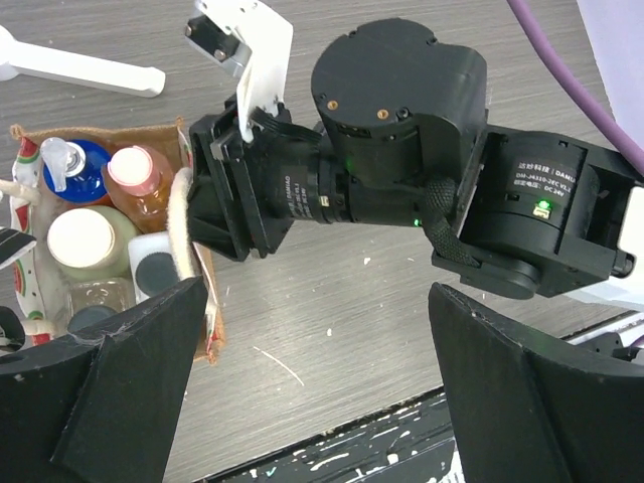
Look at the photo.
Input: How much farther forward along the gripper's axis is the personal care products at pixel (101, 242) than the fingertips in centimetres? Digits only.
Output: 11.7
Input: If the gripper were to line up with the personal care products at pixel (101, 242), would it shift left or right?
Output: left
